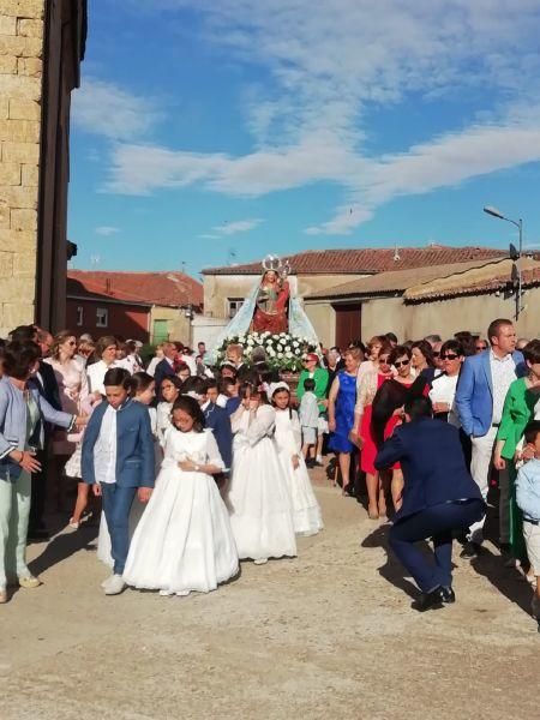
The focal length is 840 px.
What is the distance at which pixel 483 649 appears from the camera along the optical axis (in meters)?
4.97

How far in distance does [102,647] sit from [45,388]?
126 inches

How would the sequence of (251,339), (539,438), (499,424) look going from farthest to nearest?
1. (251,339)
2. (499,424)
3. (539,438)

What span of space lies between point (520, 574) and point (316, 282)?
126ft

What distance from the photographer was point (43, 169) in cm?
1067

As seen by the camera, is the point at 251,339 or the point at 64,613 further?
the point at 251,339

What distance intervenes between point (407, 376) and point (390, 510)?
5.47ft

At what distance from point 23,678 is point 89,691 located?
0.42 meters

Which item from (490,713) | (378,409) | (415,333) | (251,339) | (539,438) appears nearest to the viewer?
(490,713)

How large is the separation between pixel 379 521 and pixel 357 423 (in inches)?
43.2

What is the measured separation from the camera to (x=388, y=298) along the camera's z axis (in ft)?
101

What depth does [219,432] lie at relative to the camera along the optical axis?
7051 millimetres

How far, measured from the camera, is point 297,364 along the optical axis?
51.9ft

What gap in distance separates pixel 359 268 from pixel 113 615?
4002 cm

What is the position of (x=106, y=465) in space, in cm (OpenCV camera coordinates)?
(-124, 79, 633)

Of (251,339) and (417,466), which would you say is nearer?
(417,466)

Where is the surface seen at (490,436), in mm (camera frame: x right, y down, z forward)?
(1934, 669, 7348)

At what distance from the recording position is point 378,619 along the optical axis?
555 cm

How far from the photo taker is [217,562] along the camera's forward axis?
626 centimetres

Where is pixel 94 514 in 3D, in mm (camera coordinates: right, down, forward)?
(-1829, 1604, 8703)

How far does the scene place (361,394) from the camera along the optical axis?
915cm

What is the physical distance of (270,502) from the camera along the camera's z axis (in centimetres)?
730

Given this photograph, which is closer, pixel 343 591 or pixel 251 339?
pixel 343 591
